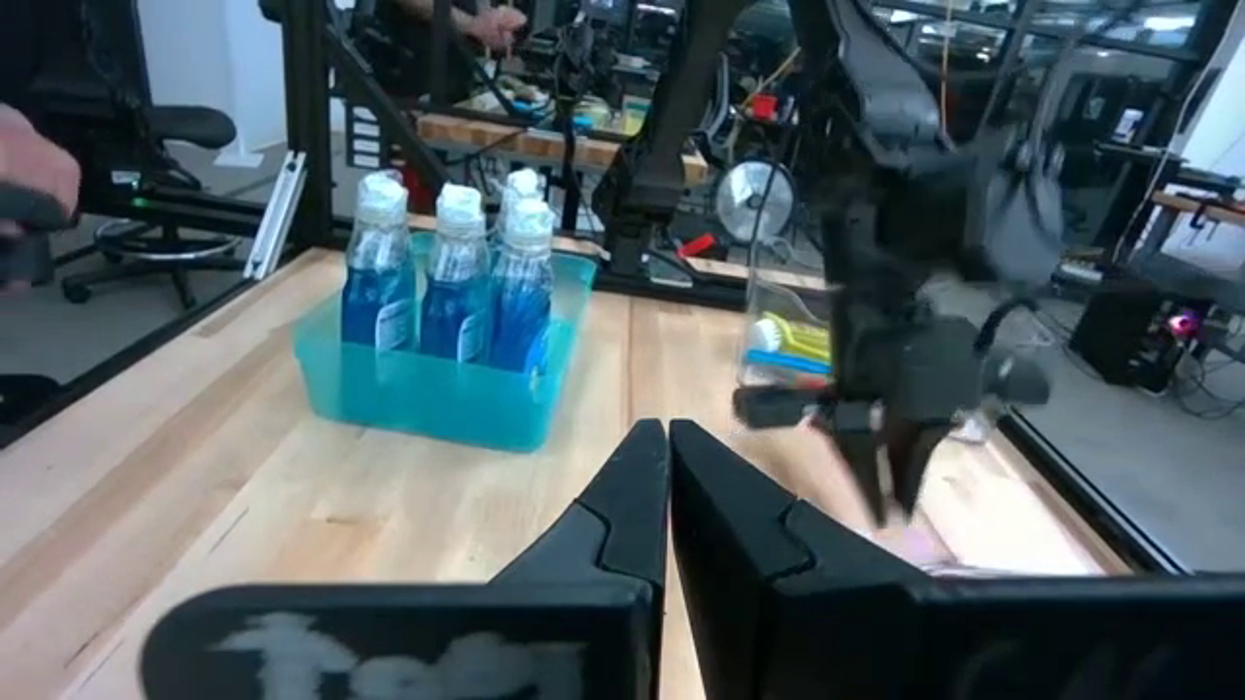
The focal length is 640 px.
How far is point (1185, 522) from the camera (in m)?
2.044
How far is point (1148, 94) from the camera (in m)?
3.760
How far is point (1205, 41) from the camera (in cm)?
354.5
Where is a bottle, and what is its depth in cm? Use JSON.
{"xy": [456, 323], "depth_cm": 41.3}
